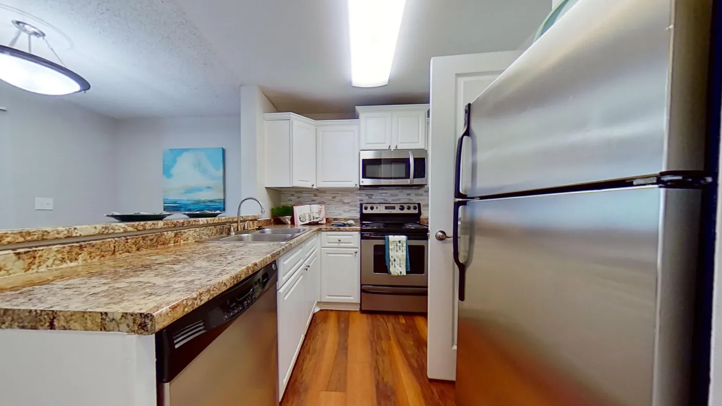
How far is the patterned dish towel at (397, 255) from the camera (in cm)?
264.1
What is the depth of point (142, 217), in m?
1.520
